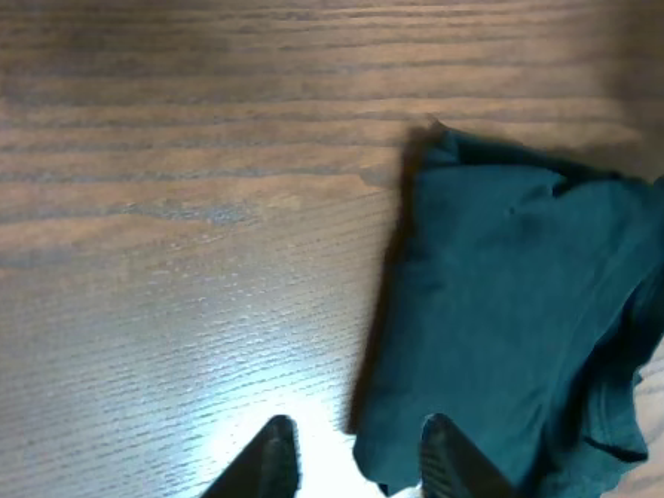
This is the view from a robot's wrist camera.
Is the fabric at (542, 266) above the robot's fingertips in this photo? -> Yep
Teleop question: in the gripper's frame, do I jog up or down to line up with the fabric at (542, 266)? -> down
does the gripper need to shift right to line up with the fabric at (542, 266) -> Yep
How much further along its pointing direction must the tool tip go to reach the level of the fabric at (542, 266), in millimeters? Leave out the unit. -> 151
